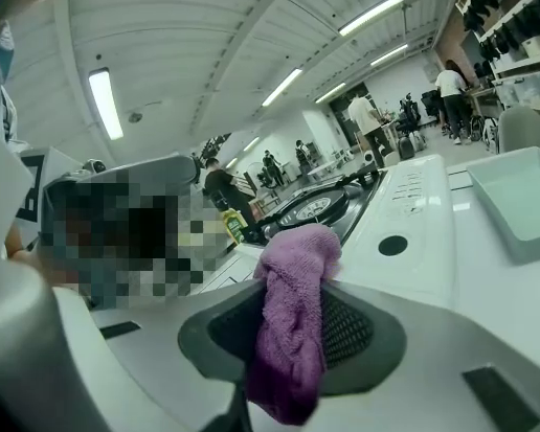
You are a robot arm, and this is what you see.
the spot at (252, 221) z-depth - 2.34 m
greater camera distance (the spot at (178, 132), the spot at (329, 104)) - the spot at (329, 104)
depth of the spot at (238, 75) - 2.38 m
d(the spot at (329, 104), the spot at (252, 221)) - 5.10 m
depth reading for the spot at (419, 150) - 2.26 m
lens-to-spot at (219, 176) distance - 2.12 m
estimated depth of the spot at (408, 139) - 2.18 m
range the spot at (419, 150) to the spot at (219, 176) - 3.88 m
